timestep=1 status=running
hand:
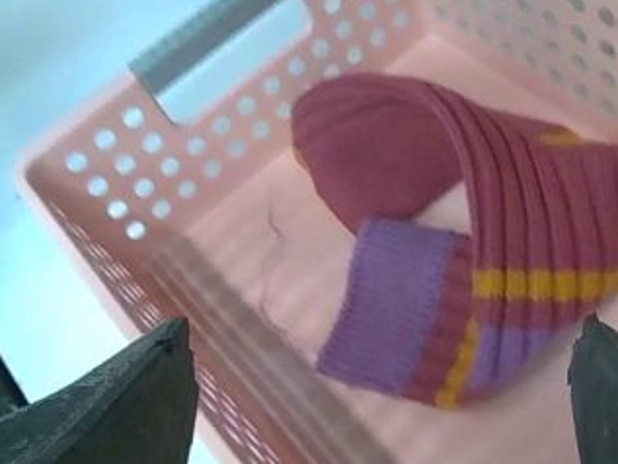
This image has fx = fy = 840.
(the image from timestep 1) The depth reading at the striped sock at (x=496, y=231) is 29.6 centimeters.
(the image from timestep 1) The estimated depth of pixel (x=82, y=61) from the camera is 51.5 centimeters.
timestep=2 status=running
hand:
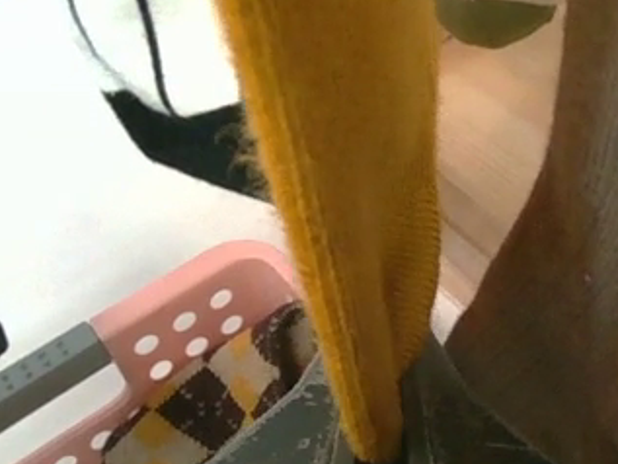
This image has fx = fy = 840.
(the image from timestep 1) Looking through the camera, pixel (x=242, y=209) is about 40.1 centimeters away.
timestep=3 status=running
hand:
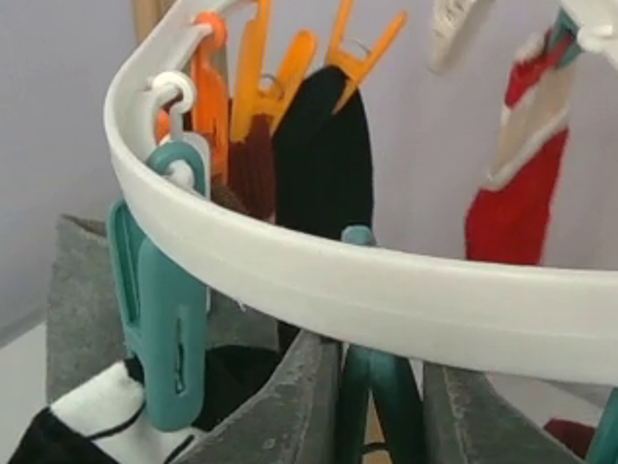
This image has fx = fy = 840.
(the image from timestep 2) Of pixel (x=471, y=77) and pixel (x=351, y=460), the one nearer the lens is pixel (x=351, y=460).
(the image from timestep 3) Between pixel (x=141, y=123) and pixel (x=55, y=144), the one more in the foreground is pixel (x=141, y=123).
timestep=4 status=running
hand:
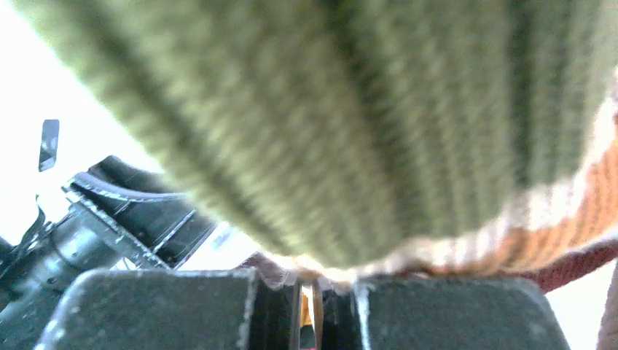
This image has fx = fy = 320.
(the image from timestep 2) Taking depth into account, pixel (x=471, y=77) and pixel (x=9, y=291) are 25.4 centimeters apart.
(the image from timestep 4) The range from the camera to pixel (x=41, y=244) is 24.5 centimeters.
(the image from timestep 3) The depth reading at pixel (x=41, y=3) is 71.4 centimeters.
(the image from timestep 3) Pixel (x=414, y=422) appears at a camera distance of 12.2 centimeters.
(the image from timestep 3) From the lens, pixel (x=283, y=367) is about 12.0 centimeters away.
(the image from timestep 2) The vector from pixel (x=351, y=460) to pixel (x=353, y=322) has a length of 1.5 centimeters.
